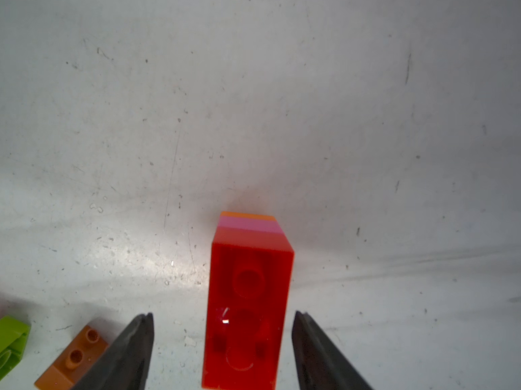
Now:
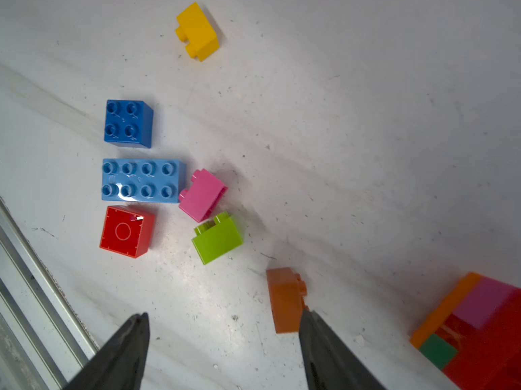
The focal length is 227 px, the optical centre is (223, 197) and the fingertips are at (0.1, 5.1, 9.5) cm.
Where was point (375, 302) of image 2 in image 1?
[176, 300]
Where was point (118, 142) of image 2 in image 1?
out of view
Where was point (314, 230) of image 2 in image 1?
[79, 277]
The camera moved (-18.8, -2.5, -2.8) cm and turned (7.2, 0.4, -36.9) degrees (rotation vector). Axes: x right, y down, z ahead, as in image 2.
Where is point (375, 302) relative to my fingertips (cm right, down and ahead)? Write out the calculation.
In image 1: (176, 300)
Lens distortion: small
With the camera's turn undone = (176, 300) rotated by (-7.2, -0.4, 36.9) degrees = (107, 281)
Disparity in x = 107 - 375 = -268 px
Pixels from centre = 107 - 223 = -116 px
Depth = (focal length × move right - pixels from centre × move ahead) / disparity = (227 × (-18.8) - (-116) × (-2.8)) / (-268) = (-4267.6 - 324.8) / (-268) = -4592.4 / (-268) = 17.1 cm
Right of the camera ≈ 11.4 cm
Down from the camera ≈ 7.4 cm
Offset = (right, down, depth) - fingertips = (11.4, 7.4, 17.1) - (0.1, 5.1, 9.5) = (11.3, 2.3, 7.6) cm
Would the fingertips close on that exact spot? no
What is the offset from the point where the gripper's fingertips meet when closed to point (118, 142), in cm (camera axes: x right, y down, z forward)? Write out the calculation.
In image 1: out of view, so can't triangulate
Depth ≈ 17.8 cm
Right of the camera ≈ -8.2 cm
Down from the camera ≈ -4.0 cm
Offset = (right, down, depth) - fingertips = (-8.2, -4.0, 17.8) - (0.1, 5.1, 9.5) = (-8.3, -9.1, 8.3) cm
Would the fingertips close on that exact spot? no
